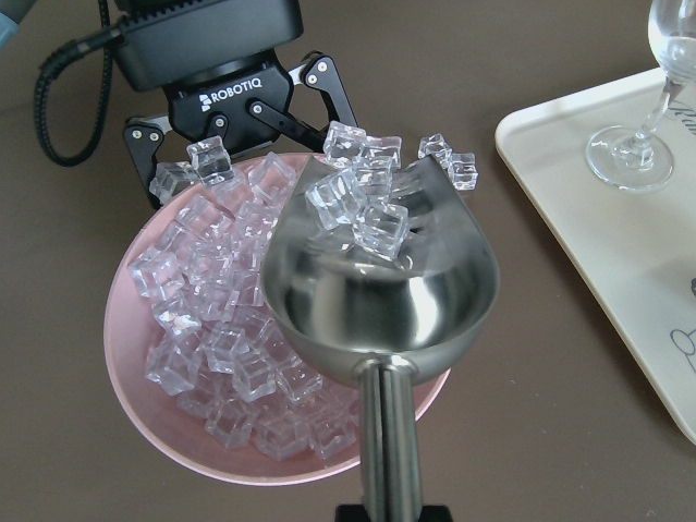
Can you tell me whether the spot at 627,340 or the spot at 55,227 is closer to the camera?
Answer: The spot at 627,340.
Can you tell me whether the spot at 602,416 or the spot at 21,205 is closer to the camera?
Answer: The spot at 602,416.
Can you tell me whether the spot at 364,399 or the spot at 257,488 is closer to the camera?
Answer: The spot at 364,399.
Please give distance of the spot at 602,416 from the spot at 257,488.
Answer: About 22.6 centimeters.
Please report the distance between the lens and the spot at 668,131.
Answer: About 43.5 centimeters.
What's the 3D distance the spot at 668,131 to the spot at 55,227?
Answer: About 53.3 centimeters.
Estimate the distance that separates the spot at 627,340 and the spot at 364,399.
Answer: About 27.6 centimeters.
